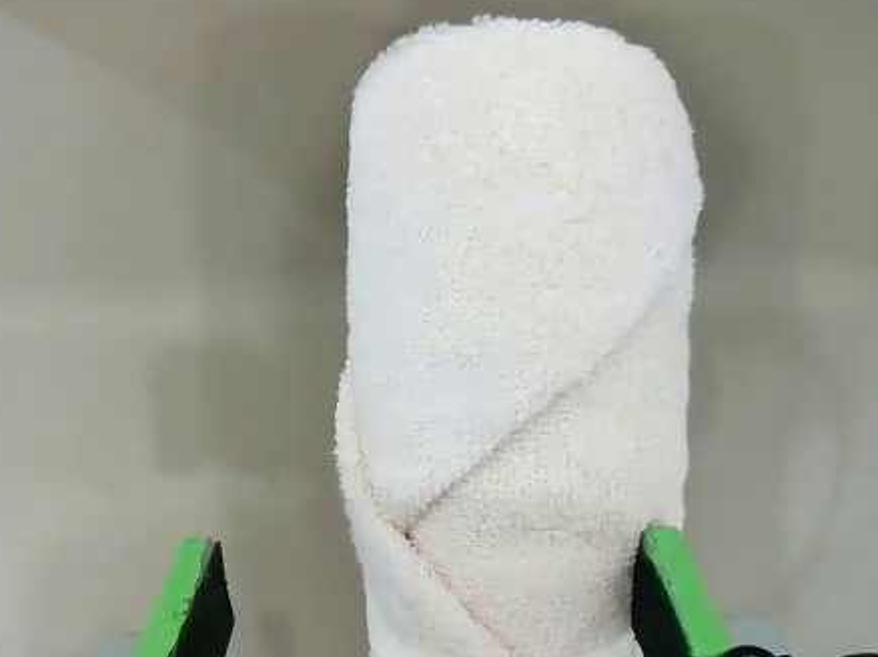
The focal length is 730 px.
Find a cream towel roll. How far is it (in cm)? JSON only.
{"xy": [516, 399], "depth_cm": 12.9}
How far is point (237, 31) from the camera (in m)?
0.180
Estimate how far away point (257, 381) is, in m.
0.189
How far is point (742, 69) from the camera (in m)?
0.183
